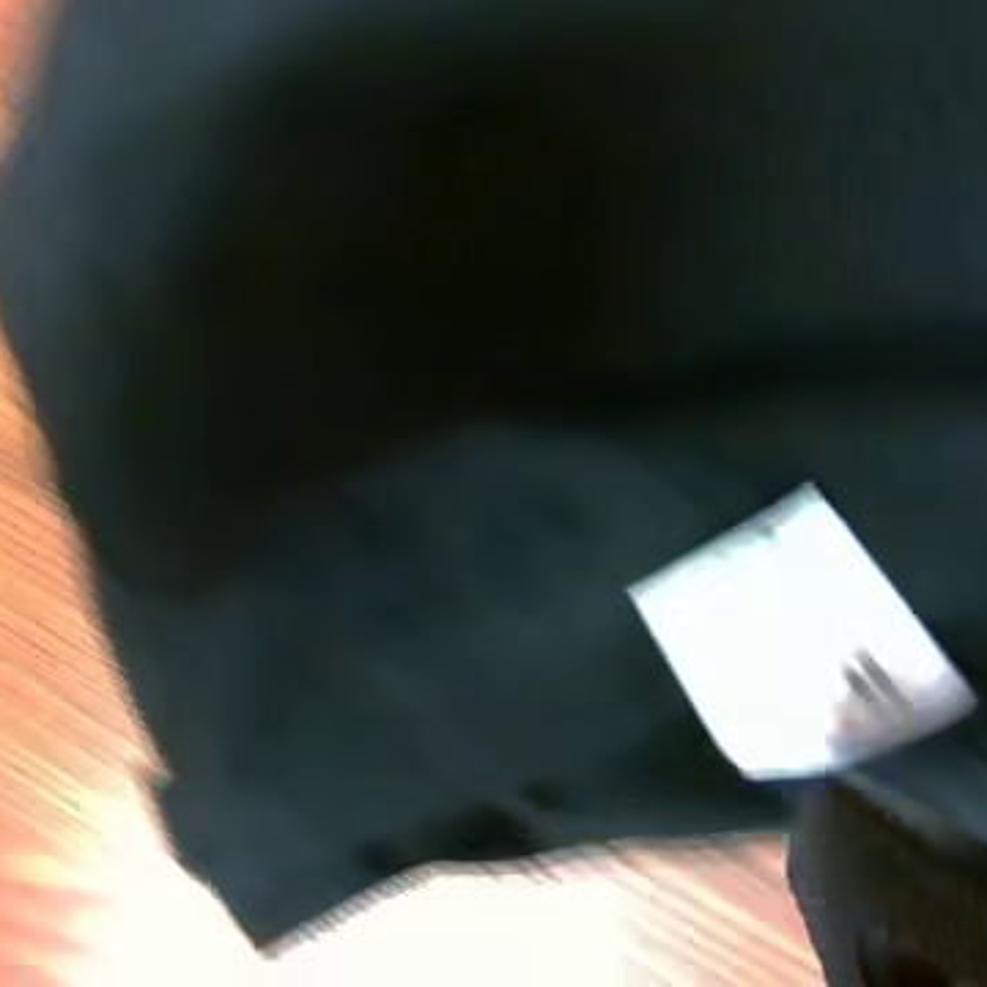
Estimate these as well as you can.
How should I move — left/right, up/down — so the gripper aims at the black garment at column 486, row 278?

0.7 in right; 1.6 in up

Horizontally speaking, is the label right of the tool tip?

yes

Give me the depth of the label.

about 6.1 in

